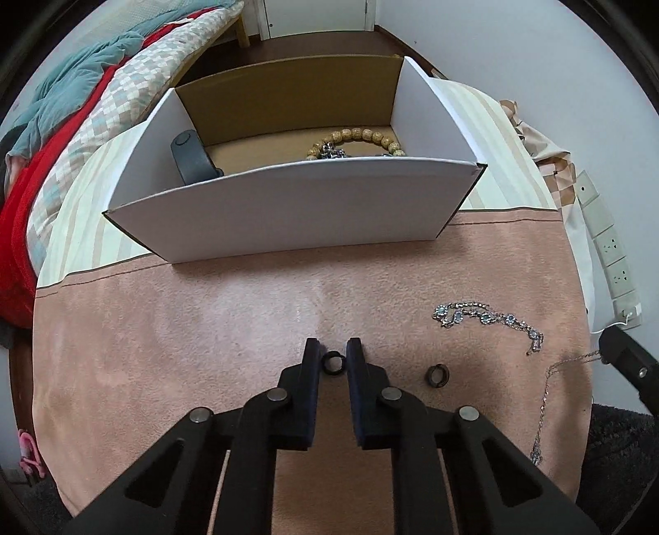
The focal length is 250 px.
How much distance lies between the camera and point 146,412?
0.115m

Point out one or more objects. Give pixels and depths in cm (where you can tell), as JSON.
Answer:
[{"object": "jewelled chain bracelet", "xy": [487, 319]}, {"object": "wooden bead bracelet", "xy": [358, 138]}, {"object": "worktop", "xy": [165, 350], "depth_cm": 13.0}, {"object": "dark band", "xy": [187, 158]}, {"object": "white cardboard box", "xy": [296, 215], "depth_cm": 11.4}]

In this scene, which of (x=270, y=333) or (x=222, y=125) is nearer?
(x=270, y=333)

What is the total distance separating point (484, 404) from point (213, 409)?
0.520 feet

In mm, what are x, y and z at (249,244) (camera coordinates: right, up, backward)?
(-46, 20, -137)

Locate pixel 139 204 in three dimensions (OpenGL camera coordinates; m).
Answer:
(-0.085, 0.033, -0.084)

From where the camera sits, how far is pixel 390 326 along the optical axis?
0.440 feet

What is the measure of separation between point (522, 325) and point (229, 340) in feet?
0.608

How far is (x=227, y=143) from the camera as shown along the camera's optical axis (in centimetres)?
18.4

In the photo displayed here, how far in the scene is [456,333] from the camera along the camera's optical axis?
131 mm

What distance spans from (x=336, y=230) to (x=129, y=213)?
0.108 meters

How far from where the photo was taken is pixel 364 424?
6.9 centimetres

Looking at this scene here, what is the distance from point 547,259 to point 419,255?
11.8 cm

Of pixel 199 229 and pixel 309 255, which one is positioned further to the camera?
pixel 309 255

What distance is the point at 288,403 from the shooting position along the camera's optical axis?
0.075 metres

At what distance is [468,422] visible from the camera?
0.062 metres

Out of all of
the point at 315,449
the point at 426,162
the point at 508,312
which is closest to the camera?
the point at 426,162

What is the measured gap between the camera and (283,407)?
0.074m
